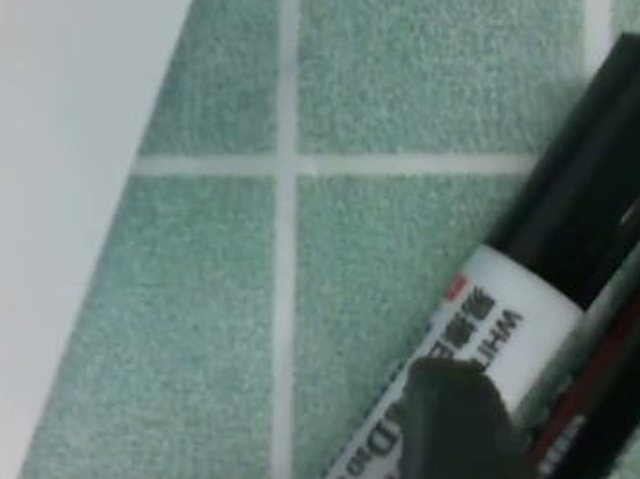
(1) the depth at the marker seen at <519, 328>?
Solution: around 131 mm
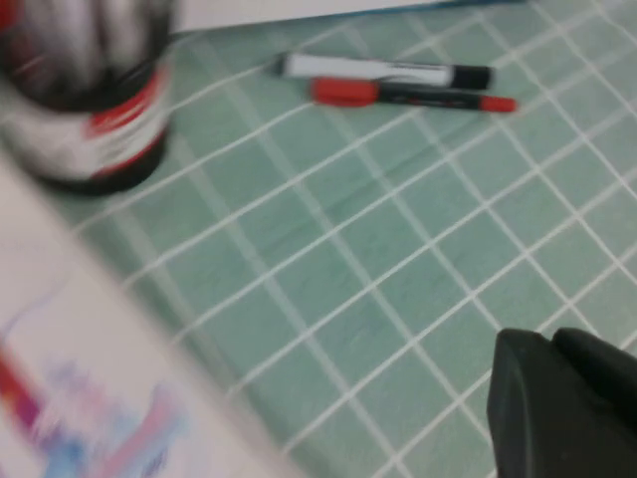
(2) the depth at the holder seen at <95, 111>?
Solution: around 259 mm
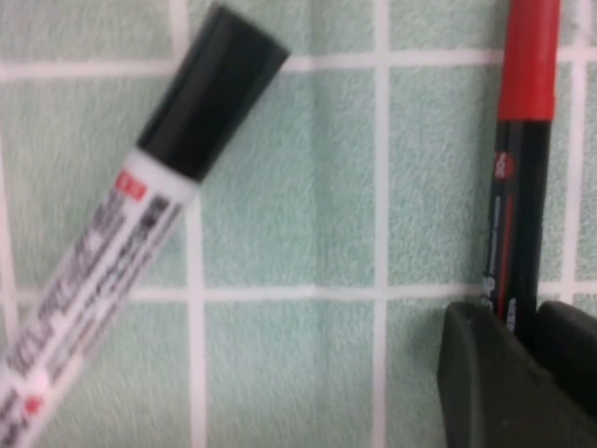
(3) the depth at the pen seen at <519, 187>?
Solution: around 107 mm
